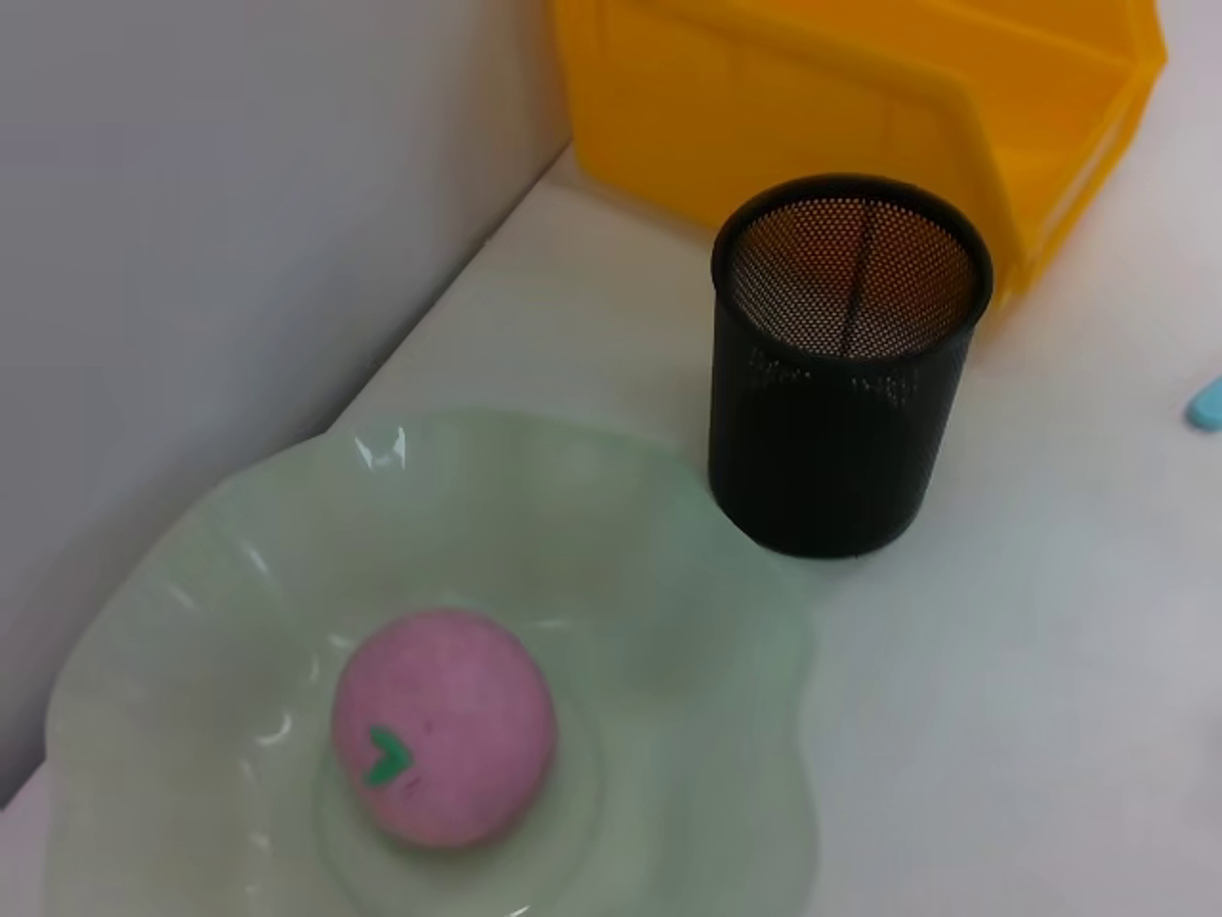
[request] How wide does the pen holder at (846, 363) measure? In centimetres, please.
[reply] 7.5 cm
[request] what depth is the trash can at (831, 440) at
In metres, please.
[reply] 0.360 m
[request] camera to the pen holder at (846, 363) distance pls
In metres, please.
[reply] 0.329 m
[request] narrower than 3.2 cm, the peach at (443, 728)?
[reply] no
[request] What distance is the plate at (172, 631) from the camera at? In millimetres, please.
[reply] 358 mm
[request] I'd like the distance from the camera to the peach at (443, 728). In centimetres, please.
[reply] 32.2 cm
